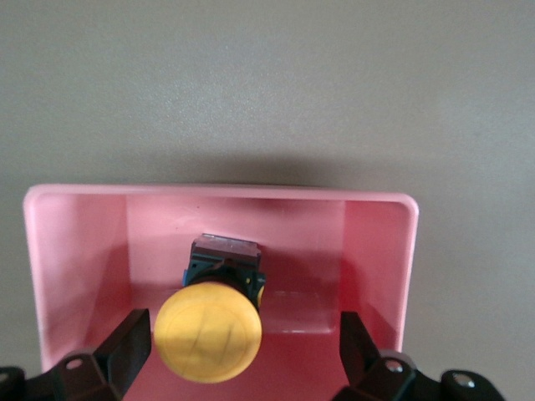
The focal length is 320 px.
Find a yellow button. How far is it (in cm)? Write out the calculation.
Position in the image: (209, 326)
Edges: (154, 332), (261, 332)
Apparent span = 261 - 154 = 107 px
Real span: about 3.8 cm
Distance from the camera = focal length * real span / apparent span = 320 * 3.8 / 107 = 11.4 cm
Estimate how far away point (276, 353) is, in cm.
19.0
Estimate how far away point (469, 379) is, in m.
0.095
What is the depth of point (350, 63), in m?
0.183
